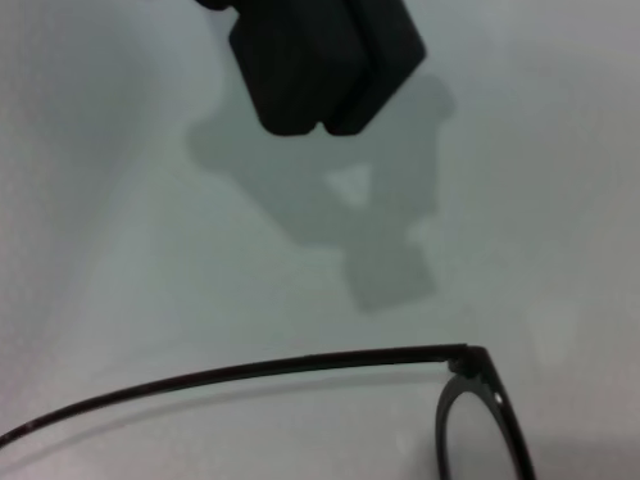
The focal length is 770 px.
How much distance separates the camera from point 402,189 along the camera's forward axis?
245 mm

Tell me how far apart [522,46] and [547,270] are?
82 mm

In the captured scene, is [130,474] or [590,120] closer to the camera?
[130,474]

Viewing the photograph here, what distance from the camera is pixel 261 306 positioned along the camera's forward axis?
0.221m

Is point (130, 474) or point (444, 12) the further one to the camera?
point (444, 12)

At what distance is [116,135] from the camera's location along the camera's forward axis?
0.743 feet

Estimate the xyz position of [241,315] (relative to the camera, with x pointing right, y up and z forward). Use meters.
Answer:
(-0.022, -0.021, 0.219)

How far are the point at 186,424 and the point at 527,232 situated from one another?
0.403ft

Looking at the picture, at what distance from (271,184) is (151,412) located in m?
0.074

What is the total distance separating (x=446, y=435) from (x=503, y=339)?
1.37 inches

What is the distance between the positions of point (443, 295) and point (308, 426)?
0.057 m

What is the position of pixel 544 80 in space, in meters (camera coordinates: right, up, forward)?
(0.079, 0.056, 0.273)

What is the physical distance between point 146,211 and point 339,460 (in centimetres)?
8.8

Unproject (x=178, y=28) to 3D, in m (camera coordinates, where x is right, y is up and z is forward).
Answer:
(-0.044, 0.066, 0.242)

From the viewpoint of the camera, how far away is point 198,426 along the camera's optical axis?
20.8cm

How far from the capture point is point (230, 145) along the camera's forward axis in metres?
0.234

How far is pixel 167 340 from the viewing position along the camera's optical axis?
0.697ft

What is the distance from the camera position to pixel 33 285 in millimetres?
209

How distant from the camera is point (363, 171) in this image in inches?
9.57

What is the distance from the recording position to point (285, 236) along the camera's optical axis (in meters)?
0.229

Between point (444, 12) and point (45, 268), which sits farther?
point (444, 12)
